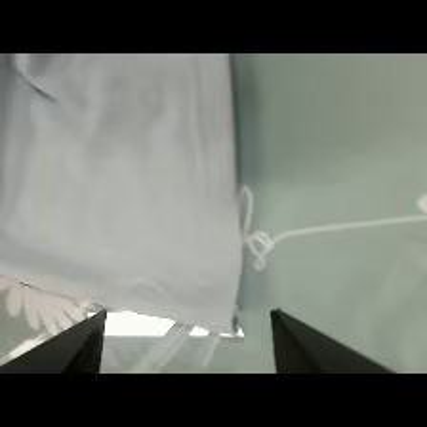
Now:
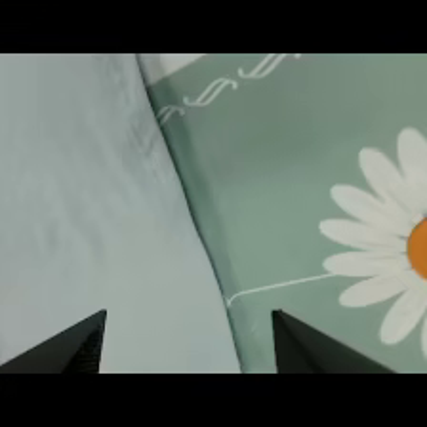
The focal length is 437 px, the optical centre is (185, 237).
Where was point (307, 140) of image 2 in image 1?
out of view
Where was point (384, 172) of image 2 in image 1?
out of view
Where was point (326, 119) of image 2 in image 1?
out of view
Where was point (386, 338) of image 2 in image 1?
out of view
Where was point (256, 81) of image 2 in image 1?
out of view
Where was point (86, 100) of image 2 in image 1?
out of view
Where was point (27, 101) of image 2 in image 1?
out of view
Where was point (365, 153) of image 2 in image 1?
out of view
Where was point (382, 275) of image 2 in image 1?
out of view
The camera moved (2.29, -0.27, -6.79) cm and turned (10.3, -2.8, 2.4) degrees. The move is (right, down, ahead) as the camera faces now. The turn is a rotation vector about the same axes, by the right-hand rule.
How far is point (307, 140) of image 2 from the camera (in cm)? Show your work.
Match in image 1: out of view, so can't triangulate
Depth by eye ≈ 22.5 cm
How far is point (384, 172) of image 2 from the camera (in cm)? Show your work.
Match in image 1: out of view, so can't triangulate
Depth by eye ≈ 21.2 cm
